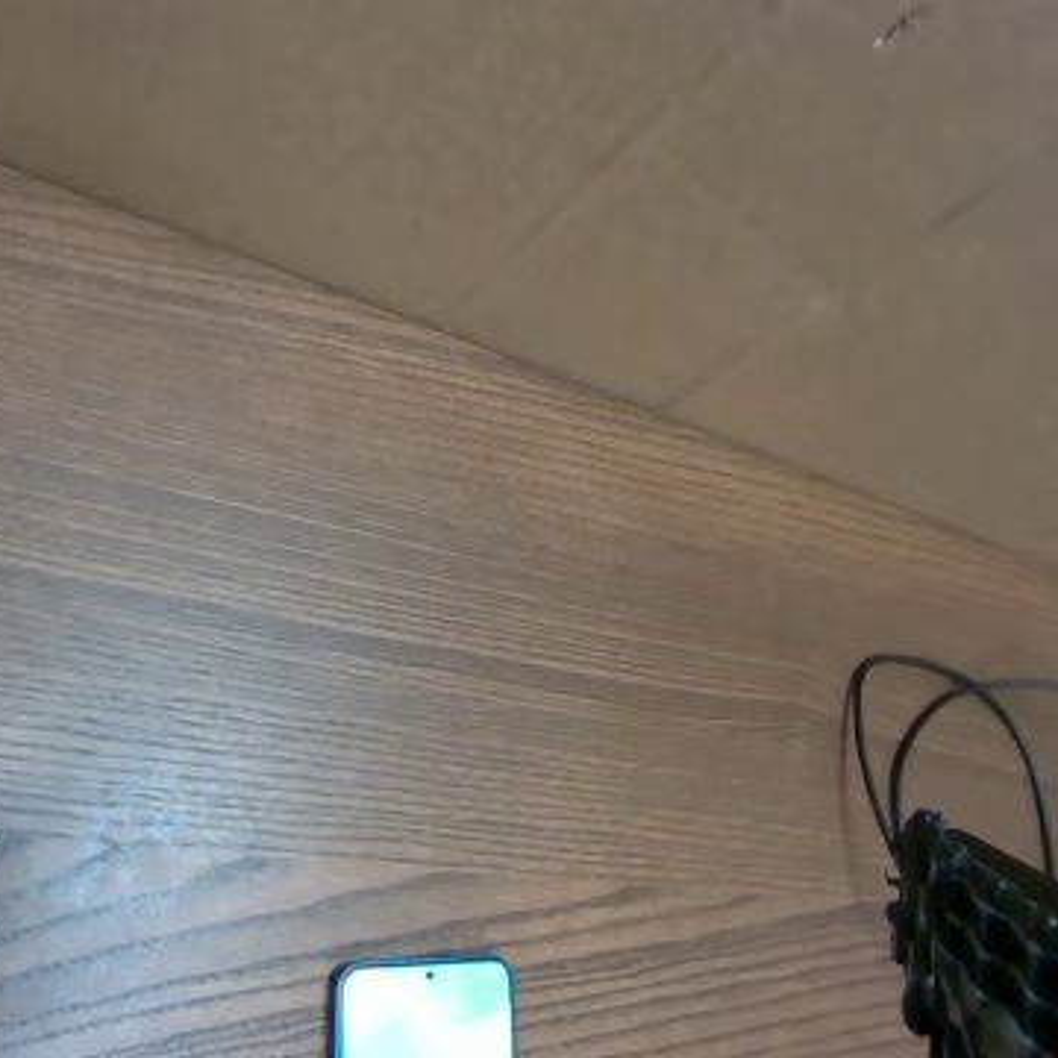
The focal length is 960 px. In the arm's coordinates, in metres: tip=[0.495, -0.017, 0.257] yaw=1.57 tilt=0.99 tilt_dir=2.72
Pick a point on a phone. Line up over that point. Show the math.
Phone: pixel (421, 1009)
Spot straight below the gripper: (4, 916)
Error right in the picture ≈ 0.147 m
Error up in the picture ≈ -0.028 m
Picture right, in the arm's axes = (cos(yaw), sin(yaw)) = (cos(1.57), sin(1.57)) = (0.001, 1.000)
Picture up, in the arm's axes = (-sin(yaw), cos(yaw)) = (-1.000, 0.001)
Move = error right · picture right + error up · picture up = 0.147 · (0.001, 1.000) + (-0.028) · (-1.000, 0.001) = (0.028, 0.147) m
Goal = tip + move = (0.495, -0.017) + (0.028, 0.147) = (0.523, 0.130) m
Length of the move = √(0.028² + 0.147²) = 0.150 m
Lined up before the move (within 0.02 m)? 0.150 ≥ 0.02, so no
